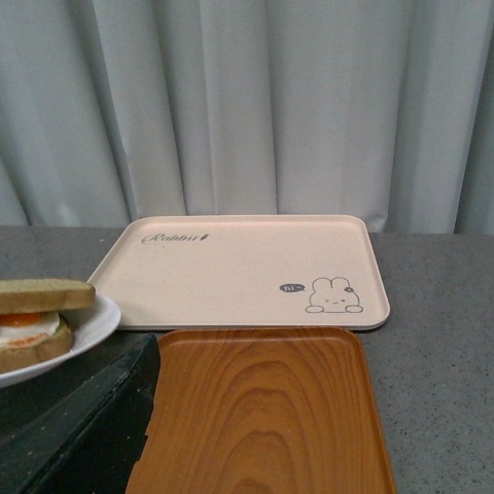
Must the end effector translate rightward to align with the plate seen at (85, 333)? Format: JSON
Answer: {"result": false}
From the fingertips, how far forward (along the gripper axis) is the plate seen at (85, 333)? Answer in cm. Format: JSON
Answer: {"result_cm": 24.0}
